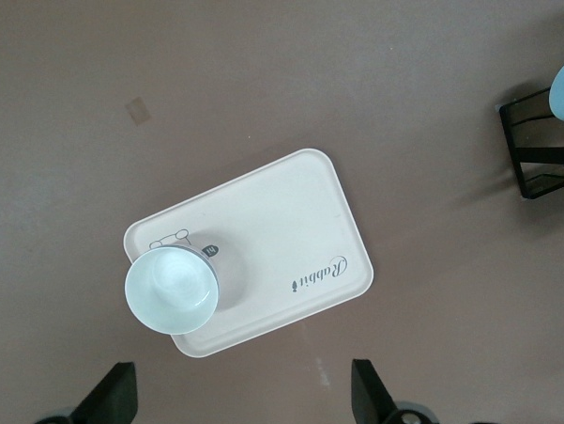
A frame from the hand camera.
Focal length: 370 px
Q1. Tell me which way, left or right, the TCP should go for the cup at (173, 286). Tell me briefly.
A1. Left, as far as I can tell.

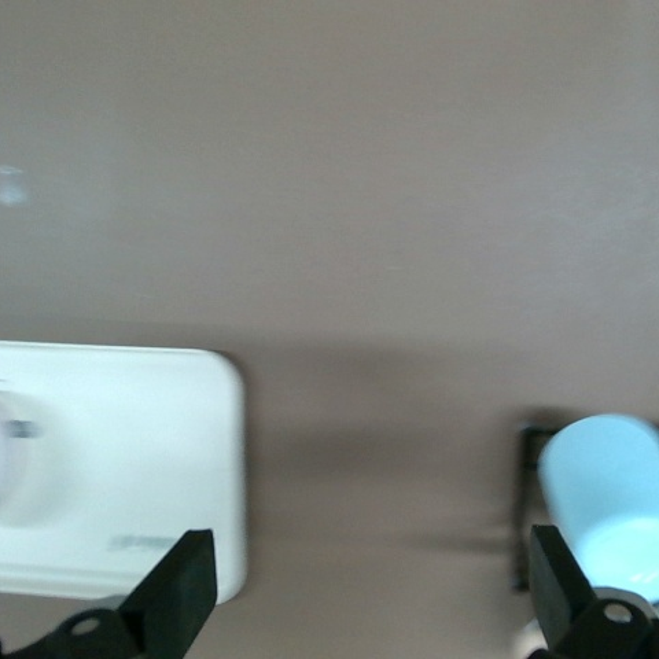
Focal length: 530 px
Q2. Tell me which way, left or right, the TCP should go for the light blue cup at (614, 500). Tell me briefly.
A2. Right, as far as I can tell.

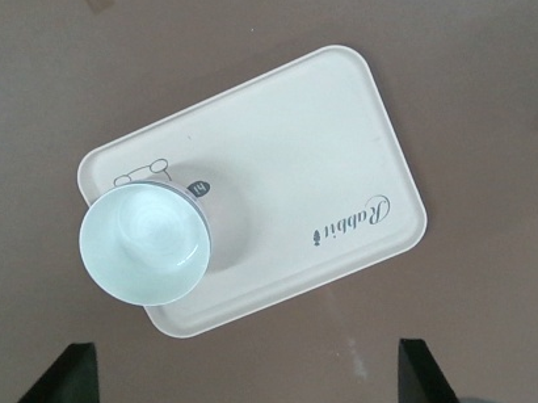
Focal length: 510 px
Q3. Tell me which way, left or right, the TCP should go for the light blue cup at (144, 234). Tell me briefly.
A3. Left, as far as I can tell.

